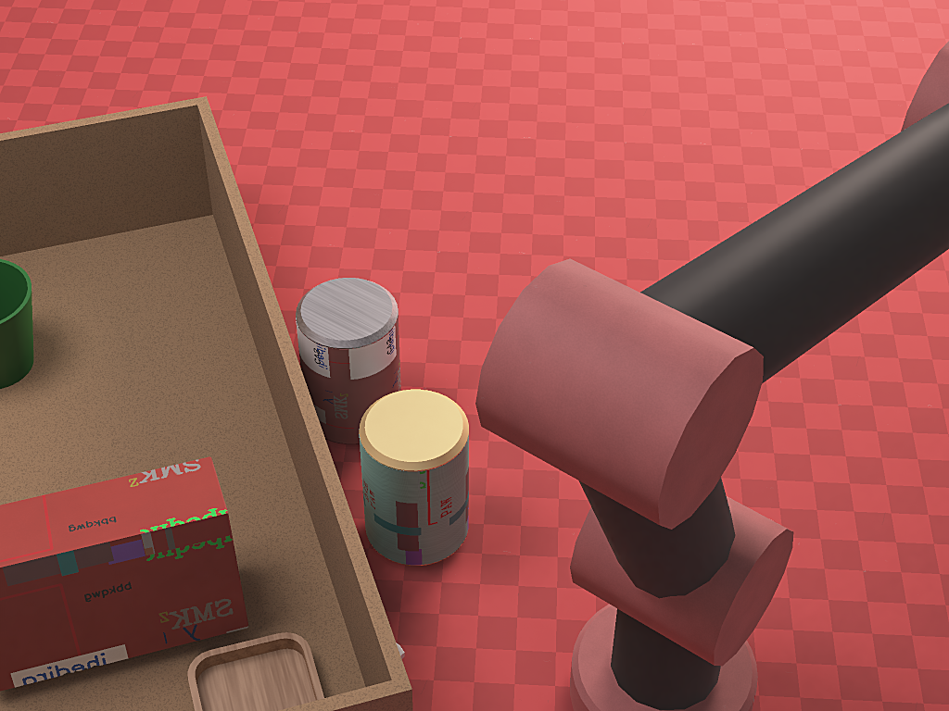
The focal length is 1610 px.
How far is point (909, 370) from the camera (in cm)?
127.0
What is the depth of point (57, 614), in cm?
102.0
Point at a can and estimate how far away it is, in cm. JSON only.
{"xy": [415, 476], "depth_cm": 105.8}
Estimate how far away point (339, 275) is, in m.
1.346
